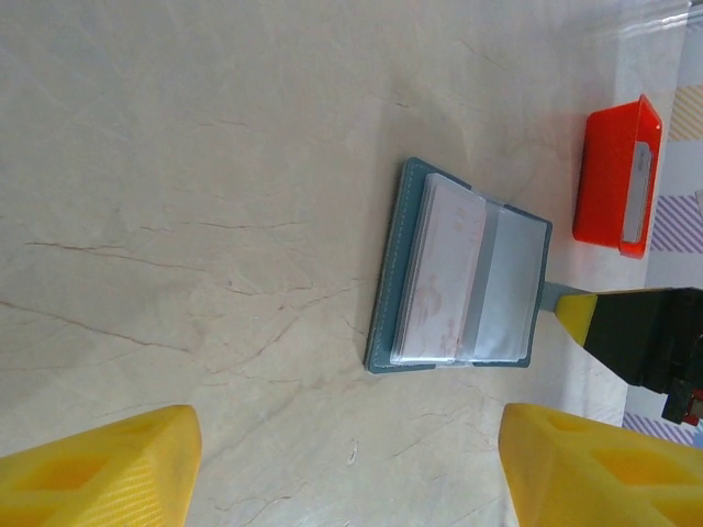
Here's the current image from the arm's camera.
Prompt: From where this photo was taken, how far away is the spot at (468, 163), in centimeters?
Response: 24.8 cm

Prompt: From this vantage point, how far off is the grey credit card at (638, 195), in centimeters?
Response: 38.3 cm

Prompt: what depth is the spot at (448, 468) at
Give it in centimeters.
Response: 27.4 cm

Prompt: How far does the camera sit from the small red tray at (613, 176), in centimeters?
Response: 35.5 cm

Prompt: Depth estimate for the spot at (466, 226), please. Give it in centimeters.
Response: 23.2 cm

